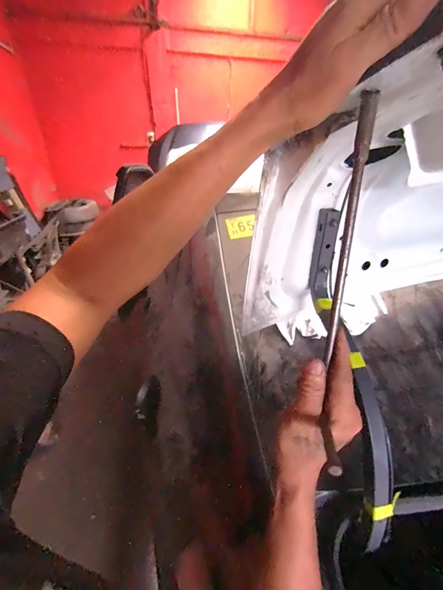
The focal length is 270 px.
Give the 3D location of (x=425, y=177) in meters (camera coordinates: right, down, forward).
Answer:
(0.216, -0.125, 0.290)

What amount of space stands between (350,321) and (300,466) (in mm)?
366

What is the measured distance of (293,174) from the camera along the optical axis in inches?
13.65

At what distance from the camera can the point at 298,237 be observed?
402 millimetres

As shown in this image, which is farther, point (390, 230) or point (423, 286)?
point (423, 286)

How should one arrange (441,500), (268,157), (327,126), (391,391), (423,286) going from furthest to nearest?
(423,286) → (391,391) → (441,500) → (268,157) → (327,126)

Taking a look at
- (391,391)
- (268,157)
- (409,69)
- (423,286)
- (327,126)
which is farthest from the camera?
(423,286)

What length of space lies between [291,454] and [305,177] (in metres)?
0.32

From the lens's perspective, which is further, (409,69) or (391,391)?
(391,391)

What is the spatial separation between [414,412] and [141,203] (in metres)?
0.53

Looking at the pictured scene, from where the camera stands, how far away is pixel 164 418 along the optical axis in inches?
25.46

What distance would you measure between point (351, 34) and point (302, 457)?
34.7 centimetres

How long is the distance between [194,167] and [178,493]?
1.787ft

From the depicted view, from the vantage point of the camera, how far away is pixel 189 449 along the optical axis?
541 millimetres

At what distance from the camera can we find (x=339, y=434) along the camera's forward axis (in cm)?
25.4

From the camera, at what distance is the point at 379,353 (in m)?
0.53

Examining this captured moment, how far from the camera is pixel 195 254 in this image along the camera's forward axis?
0.80m

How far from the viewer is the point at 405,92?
227 millimetres

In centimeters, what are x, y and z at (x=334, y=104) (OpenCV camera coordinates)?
(9.3, -15.5, 22.3)

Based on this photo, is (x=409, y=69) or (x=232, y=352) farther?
(x=232, y=352)

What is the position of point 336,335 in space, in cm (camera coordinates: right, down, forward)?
(11.4, 4.0, 27.1)

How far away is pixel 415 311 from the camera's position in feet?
1.96

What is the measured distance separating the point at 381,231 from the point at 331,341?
0.27 metres
